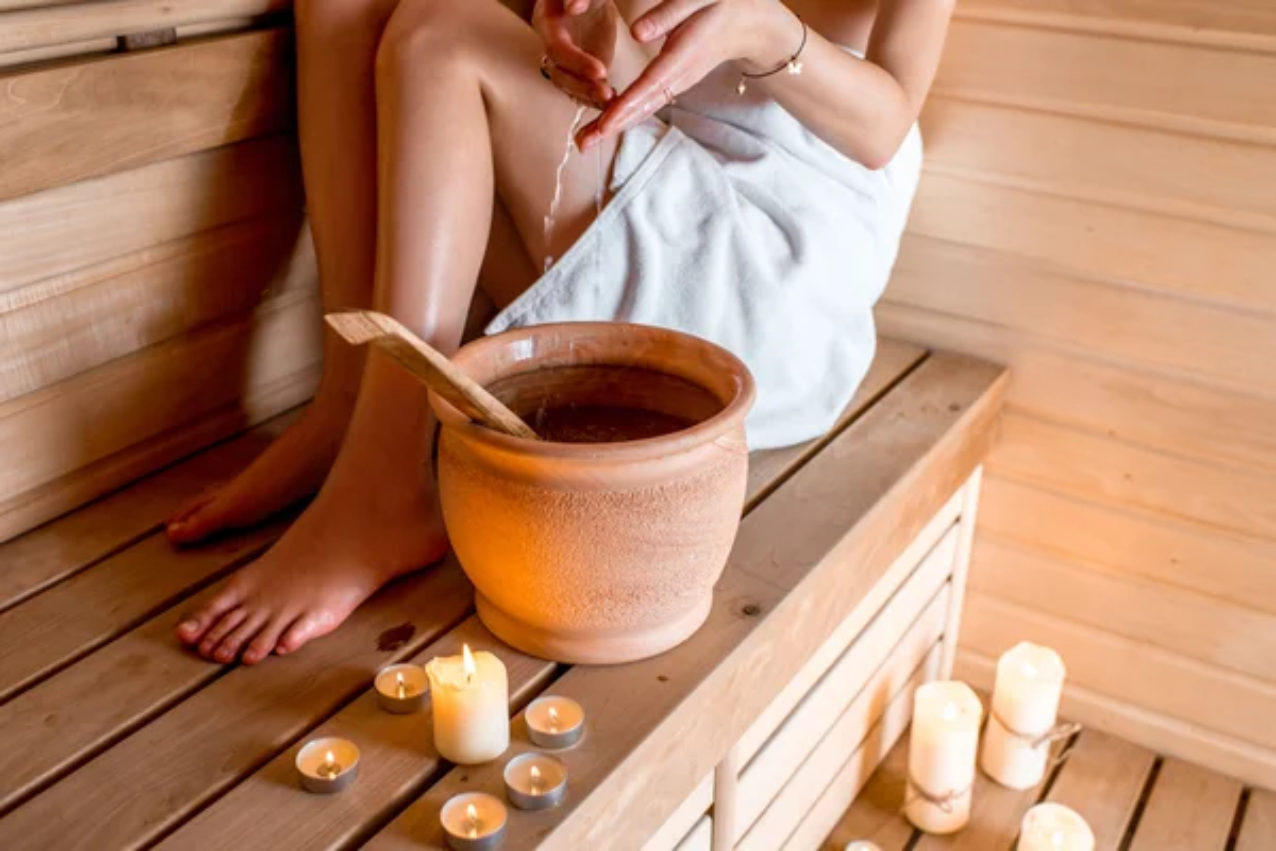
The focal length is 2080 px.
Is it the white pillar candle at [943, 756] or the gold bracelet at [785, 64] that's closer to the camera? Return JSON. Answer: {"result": "gold bracelet"}
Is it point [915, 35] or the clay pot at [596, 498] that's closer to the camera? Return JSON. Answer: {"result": "clay pot at [596, 498]"}
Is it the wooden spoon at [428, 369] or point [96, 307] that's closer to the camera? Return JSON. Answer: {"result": "wooden spoon at [428, 369]"}
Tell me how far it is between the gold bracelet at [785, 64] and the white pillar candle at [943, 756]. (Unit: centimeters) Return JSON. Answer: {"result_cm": 65.8}
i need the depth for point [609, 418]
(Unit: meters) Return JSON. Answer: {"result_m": 1.569}
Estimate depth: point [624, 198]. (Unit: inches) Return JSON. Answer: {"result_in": 64.9}
